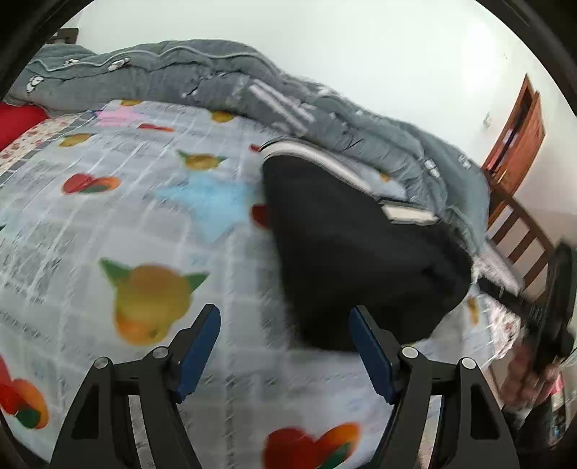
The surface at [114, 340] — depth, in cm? Around 10.1 centimeters.
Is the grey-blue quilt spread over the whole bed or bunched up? It is bunched up along the far side of the bed.
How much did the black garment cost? The photo can't tell that.
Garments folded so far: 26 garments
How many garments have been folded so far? 26 garments
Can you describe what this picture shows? A black garment with a pale waistband lies on a bed covered by a light sheet with colourful fruit-like prints, with gripper fingers in the foreground and a grey-blue quilt at the far side.
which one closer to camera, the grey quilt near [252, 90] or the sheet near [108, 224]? The sheet.
